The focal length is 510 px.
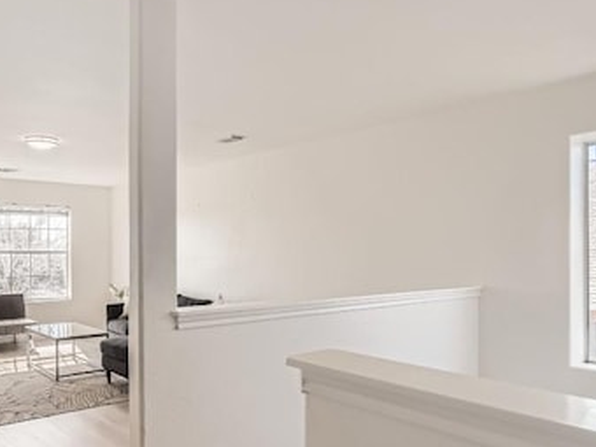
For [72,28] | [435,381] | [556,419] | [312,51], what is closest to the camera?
[556,419]

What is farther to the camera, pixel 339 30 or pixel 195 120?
pixel 195 120

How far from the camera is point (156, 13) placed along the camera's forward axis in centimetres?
217

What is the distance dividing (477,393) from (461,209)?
11.0 feet

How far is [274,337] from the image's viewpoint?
241 centimetres

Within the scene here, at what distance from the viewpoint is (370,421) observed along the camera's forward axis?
43.5 inches

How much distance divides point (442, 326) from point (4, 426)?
130 inches

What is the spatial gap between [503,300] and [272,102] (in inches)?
88.1

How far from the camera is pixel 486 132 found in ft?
13.4

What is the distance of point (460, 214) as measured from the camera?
4175 mm

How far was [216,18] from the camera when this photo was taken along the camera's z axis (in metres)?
2.52

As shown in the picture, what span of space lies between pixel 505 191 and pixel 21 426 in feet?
13.1

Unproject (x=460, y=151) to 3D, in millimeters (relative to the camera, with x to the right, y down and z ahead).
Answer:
(1218, -538, 4224)

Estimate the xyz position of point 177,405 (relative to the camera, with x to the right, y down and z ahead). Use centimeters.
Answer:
(-51, 77, 204)

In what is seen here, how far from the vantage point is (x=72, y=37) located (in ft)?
8.51

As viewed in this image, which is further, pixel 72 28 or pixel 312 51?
pixel 312 51

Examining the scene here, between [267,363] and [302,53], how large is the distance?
177 cm

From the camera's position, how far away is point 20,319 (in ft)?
21.5

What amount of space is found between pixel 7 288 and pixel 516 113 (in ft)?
22.1

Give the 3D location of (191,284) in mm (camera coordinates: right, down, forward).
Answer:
(-1440, 828, 6658)

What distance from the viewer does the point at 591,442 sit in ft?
2.65

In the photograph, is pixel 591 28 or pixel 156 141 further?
pixel 591 28

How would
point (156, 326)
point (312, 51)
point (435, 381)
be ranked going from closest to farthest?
1. point (435, 381)
2. point (156, 326)
3. point (312, 51)
